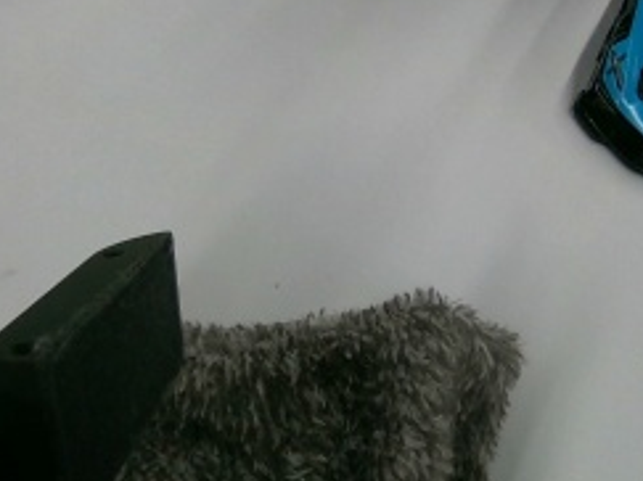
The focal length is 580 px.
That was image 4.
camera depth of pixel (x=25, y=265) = 18.5 centimeters.
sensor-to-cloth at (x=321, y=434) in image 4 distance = 12.7 centimeters.
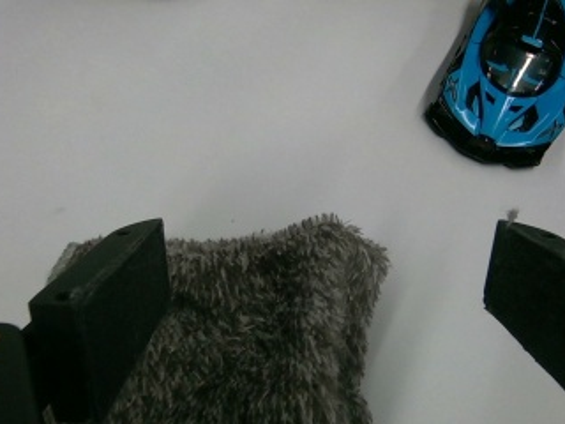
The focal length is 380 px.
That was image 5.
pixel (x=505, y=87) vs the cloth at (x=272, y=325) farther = Pixel (x=505, y=87).
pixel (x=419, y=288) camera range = 17.3 centimeters.
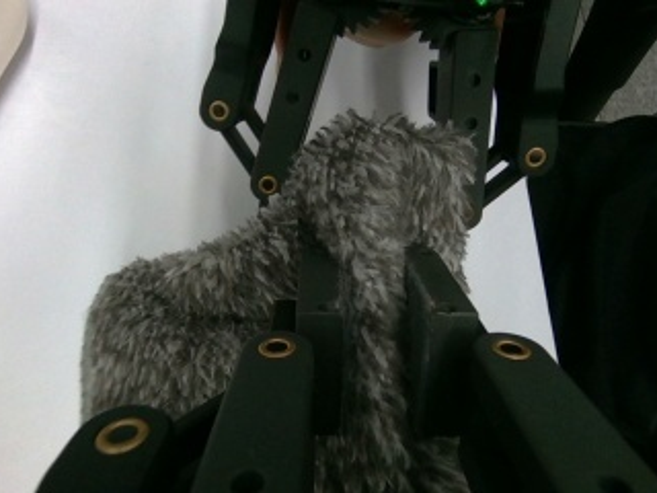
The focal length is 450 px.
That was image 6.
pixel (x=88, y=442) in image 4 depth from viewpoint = 7.1 centimeters.
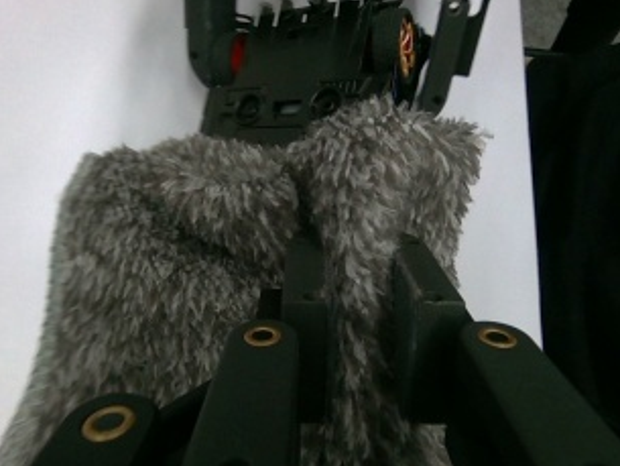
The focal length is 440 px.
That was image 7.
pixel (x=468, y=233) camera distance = 17.0 centimeters.
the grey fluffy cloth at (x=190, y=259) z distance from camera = 10.7 centimeters.
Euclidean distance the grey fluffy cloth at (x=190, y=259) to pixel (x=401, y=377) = 5.7 centimeters.
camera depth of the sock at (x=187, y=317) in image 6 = 11.0 centimeters.
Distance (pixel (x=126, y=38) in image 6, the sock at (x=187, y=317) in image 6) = 17.1 centimeters.
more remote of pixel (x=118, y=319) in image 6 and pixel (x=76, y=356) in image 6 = Pixel (x=76, y=356) in image 6.
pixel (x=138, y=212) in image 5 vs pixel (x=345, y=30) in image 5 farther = Pixel (x=345, y=30) in image 5.
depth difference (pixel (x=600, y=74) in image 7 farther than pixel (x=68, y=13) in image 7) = 11.6 centimeters.
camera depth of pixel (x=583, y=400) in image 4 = 16.2 centimeters.
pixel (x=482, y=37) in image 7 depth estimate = 19.1 centimeters.
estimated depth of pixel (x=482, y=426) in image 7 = 6.1 centimeters.
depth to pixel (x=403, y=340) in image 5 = 16.2 centimeters.
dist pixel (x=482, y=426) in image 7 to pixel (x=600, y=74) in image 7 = 33.3 centimeters.
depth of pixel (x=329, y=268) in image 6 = 9.0 centimeters.
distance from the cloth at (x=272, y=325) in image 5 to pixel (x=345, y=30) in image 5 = 20.7 centimeters.
